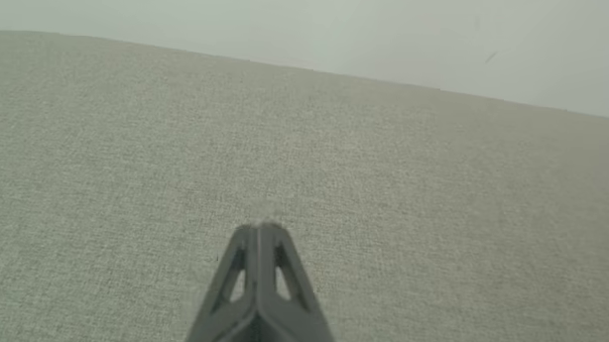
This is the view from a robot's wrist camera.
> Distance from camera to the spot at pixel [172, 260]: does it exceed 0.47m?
Nope.
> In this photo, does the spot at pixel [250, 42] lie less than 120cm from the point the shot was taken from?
Yep.
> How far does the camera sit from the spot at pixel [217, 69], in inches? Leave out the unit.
16.6
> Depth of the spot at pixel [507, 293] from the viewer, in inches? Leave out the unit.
9.4
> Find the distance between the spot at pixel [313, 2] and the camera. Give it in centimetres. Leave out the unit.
62.1
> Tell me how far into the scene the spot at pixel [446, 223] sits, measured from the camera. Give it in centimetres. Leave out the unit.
27.4
